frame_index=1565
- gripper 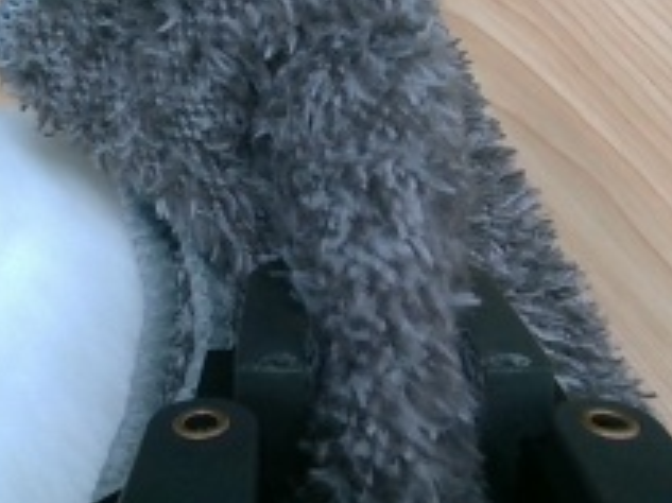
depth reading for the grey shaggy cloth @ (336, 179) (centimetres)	8.9
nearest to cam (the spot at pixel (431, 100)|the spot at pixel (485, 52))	spot at pixel (431, 100)
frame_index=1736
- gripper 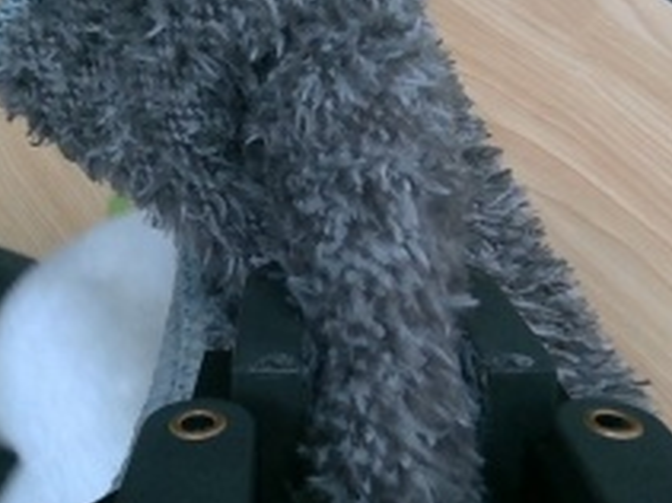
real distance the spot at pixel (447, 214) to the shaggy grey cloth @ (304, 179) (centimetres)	1.8
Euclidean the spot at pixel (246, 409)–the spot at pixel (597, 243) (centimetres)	24.7
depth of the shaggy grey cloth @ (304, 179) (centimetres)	8.8
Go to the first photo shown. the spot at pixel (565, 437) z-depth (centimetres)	7.0
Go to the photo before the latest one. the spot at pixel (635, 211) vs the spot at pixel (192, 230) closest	spot at pixel (192, 230)
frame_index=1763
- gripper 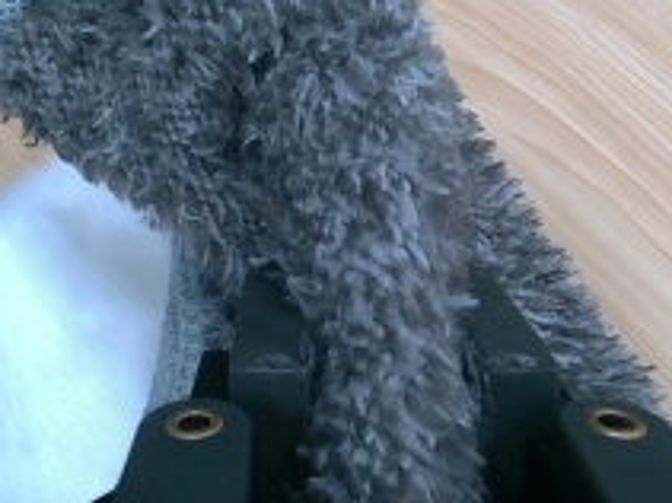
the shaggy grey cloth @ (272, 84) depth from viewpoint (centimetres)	9.3
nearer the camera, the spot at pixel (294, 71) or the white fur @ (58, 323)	spot at pixel (294, 71)
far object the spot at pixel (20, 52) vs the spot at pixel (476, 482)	spot at pixel (20, 52)
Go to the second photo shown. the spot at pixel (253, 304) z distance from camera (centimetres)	8.7
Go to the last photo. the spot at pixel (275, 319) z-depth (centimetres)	8.4
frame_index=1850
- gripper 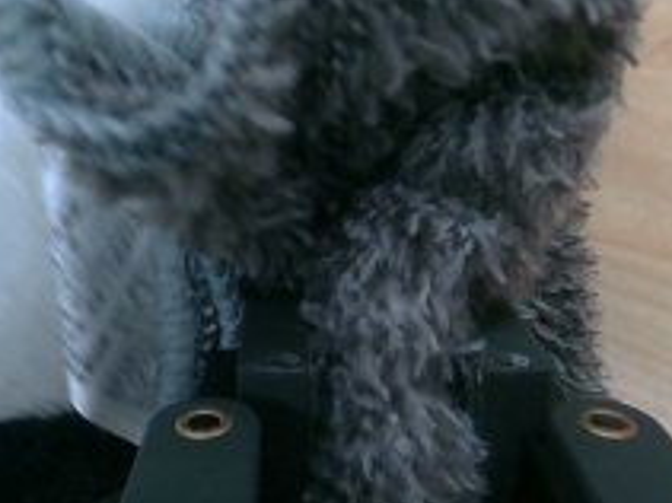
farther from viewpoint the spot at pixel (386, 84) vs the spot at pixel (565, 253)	spot at pixel (565, 253)
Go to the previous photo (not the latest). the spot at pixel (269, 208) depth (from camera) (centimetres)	9.2
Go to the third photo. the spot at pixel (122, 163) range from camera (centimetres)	10.1
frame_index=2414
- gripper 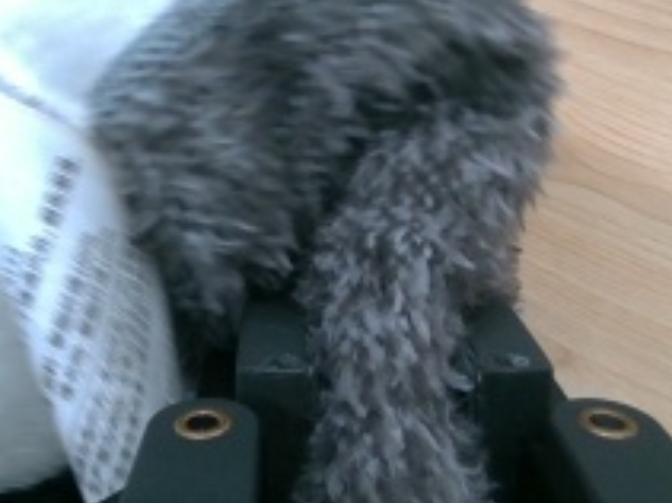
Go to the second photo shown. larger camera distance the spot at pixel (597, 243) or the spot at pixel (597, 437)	spot at pixel (597, 243)
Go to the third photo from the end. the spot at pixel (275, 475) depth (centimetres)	7.5
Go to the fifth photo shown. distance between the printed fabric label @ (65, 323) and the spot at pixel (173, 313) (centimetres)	1.4
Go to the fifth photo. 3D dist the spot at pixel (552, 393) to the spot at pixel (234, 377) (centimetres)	3.9
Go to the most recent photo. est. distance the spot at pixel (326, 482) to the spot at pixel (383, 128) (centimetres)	4.4
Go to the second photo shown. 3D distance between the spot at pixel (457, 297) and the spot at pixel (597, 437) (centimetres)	2.3
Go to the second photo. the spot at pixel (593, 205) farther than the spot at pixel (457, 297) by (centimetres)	21.6
